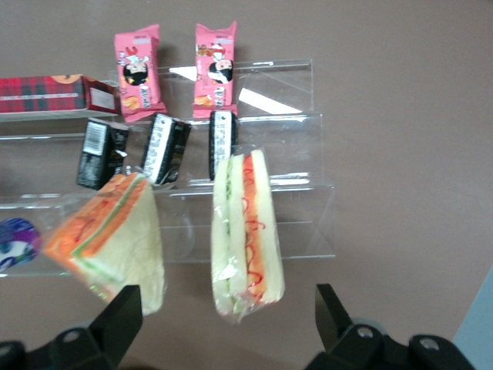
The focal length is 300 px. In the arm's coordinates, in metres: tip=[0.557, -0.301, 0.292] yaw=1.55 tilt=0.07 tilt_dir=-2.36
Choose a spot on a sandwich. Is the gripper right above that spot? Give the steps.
Sandwich: pixel (246, 231)
Going straight down, the gripper lands at: (242, 247)
Gap right in the image ≈ 0.003 m
Gap up in the image ≈ 0.009 m
Image right, in the arm's axes = (cos(yaw), sin(yaw)) = (cos(1.55), sin(1.55)) = (0.021, 1.000)
Image up, in the arm's axes = (-sin(yaw), cos(yaw)) = (-1.000, 0.021)
Move = gap right · image right + gap up · image up = 0.003 · (0.021, 1.000) + 0.009 · (-1.000, 0.021) = (-0.009, 0.003) m
Goal = tip + move = (0.557, -0.301) + (-0.009, 0.003) = (0.548, -0.298) m
Length of the move = √((-0.009)² + 0.003²) = 0.009 m
Lined up (within 0.02 m)? 0.009 < 0.02, so yes
